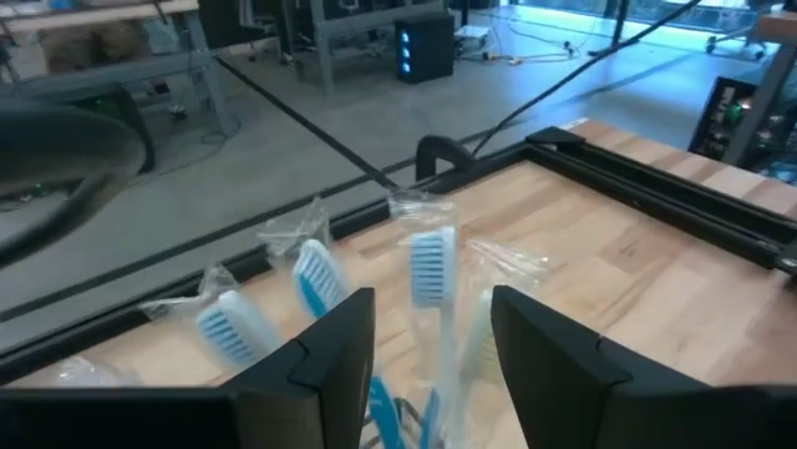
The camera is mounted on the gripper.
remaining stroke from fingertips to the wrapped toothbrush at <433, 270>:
35 millimeters.
